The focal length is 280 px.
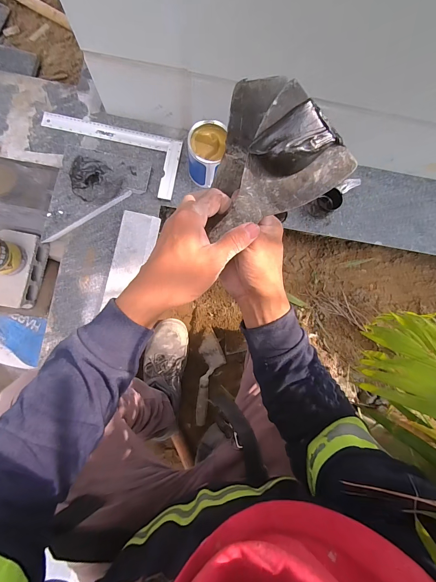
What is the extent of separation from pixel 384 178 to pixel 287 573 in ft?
2.959

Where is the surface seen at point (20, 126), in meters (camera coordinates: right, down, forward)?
(-0.504, -0.419, 0.720)

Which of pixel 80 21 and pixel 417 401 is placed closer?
pixel 417 401

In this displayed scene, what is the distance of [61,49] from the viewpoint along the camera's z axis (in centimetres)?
88.5

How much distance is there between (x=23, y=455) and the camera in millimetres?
222

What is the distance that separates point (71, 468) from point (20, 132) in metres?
0.819

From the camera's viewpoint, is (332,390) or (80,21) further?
(80,21)

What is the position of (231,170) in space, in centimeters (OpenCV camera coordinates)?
(1.3, -12.2, 28.6)

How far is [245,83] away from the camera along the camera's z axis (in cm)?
24.8

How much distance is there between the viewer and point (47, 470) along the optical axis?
233mm

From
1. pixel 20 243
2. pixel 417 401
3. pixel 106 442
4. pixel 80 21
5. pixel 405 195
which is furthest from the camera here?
pixel 20 243

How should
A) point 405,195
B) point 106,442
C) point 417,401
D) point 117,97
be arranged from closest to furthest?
point 417,401 → point 106,442 → point 117,97 → point 405,195

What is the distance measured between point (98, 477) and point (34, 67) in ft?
3.628

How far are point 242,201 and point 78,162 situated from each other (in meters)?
0.603

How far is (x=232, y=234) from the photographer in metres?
0.267

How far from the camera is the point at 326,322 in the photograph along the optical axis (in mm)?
839

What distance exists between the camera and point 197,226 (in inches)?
10.05

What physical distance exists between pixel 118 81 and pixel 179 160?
0.686 feet

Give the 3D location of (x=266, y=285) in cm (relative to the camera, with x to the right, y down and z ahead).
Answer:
(5.2, -0.6, 30.4)

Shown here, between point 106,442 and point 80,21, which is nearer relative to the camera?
point 106,442

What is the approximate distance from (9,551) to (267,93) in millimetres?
419

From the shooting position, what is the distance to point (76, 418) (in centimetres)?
23.7

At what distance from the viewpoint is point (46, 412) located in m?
0.228
